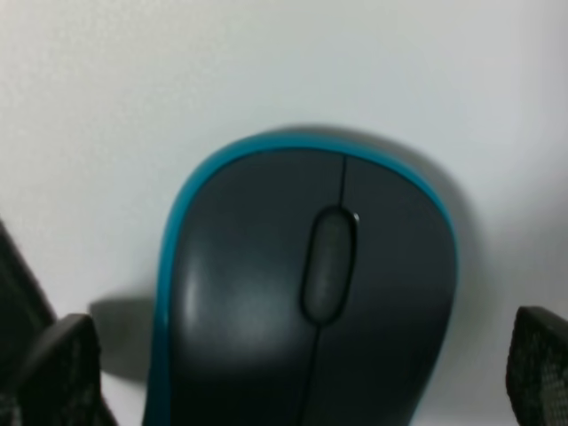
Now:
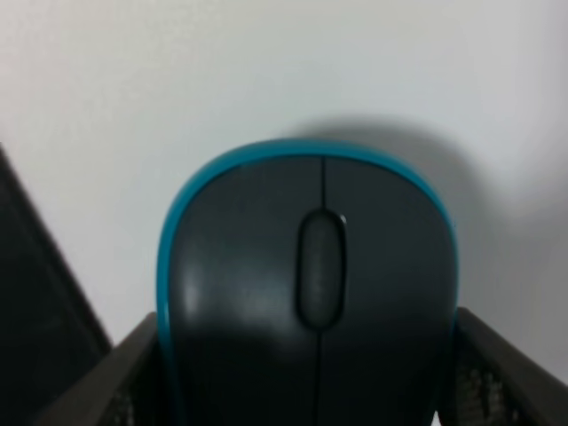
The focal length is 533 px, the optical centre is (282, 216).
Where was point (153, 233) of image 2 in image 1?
[146, 270]
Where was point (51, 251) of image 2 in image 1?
[32, 289]
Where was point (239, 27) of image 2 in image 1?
[243, 44]
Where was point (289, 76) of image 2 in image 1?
[300, 99]
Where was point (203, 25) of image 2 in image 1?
[203, 42]
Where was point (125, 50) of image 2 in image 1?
[115, 69]
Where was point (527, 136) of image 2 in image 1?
[564, 166]
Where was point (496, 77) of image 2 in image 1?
[532, 102]
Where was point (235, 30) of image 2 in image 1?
[239, 48]
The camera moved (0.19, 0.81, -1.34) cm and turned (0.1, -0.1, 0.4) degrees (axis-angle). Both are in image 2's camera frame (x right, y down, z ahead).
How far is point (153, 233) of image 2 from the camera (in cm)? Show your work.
Same point in image 1: (146, 270)
Lens distortion: small
Without the rotation = (146, 270) rotated by (-0.1, 0.1, -0.4) degrees = (147, 272)
Disparity in y = 272 - 233 = 39 px
Pixels from centre = 272 - 216 = 56 px
Depth = (focal length × move down - pixels from centre × move ahead) / disparity = (533 × 0.81 - 56 × (-1.34)) / 39 = (431.73 - (-75.04)) / 39 = 506.77 / 39 = 13.0 cm
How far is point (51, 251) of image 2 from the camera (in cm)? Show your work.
Same point in image 1: (32, 289)
Lens distortion: small
Without the rotation = (32, 289) rotated by (-0.1, 0.1, -0.4) degrees = (34, 292)
Disparity in y = 292 - 251 = 41 px
Pixels from centre = 292 - 216 = 76 px
Depth = (focal length × move down - pixels from centre × move ahead) / disparity = (533 × 0.81 - 76 × (-1.34)) / 41 = (431.73 - (-101.84)) / 41 = 533.57 / 41 = 13.0 cm
